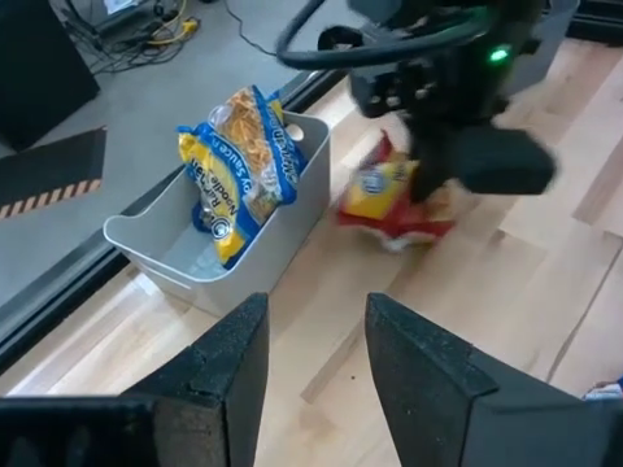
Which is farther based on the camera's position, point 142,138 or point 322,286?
point 142,138

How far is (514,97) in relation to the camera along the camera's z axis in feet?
1.669

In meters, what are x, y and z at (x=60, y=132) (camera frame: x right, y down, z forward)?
(-1.501, -0.601, 2.394)

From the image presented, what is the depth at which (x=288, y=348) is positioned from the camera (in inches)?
13.81

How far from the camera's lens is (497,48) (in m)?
0.267

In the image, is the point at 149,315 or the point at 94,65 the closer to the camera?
the point at 149,315

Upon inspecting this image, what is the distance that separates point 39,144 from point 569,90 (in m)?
2.633

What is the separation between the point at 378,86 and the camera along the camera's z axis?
11.14 inches

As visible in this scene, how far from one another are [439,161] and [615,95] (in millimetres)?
310

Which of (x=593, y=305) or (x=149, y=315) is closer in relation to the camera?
(x=593, y=305)

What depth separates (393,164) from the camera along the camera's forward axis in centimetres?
37.4

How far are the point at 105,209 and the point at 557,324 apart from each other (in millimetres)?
1907

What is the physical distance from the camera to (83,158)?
2142 millimetres

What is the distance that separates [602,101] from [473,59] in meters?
0.304

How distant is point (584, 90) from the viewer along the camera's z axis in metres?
0.498

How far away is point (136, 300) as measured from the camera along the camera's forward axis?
0.403m

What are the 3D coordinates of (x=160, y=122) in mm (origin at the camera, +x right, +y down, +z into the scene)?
(-843, -616, 2279)
